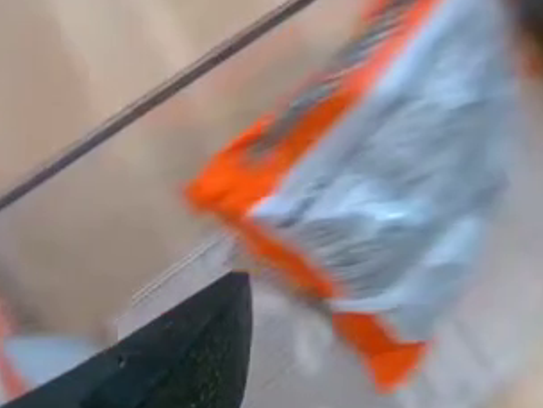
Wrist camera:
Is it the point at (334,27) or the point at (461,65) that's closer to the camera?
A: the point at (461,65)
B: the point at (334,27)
A
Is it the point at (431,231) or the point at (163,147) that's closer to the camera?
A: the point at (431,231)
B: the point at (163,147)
A
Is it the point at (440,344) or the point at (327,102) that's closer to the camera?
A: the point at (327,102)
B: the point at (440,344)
A
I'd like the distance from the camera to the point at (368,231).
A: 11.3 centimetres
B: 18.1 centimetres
B
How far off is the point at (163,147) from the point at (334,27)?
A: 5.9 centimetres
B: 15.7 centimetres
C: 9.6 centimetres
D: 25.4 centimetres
C
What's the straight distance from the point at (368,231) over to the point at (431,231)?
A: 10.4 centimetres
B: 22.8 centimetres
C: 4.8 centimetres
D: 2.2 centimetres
D
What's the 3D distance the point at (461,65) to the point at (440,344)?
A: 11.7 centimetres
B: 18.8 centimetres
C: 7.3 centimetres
A
